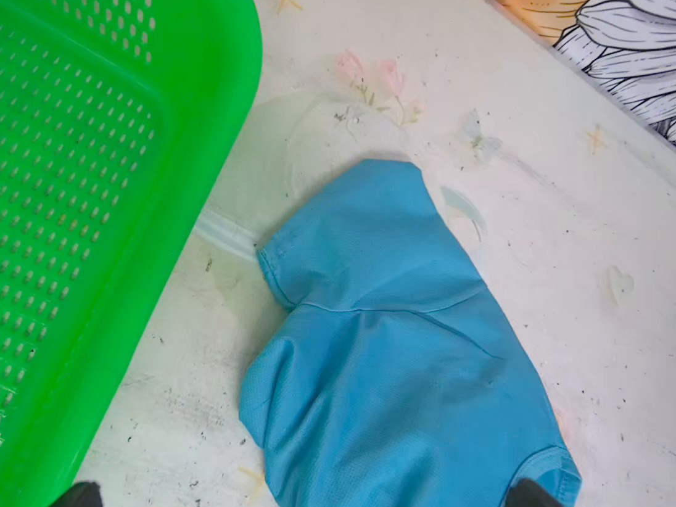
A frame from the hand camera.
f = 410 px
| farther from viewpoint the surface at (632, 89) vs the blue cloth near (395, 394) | surface at (632, 89) |
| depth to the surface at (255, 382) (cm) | 25.3 |
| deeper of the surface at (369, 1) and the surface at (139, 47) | surface at (369, 1) |
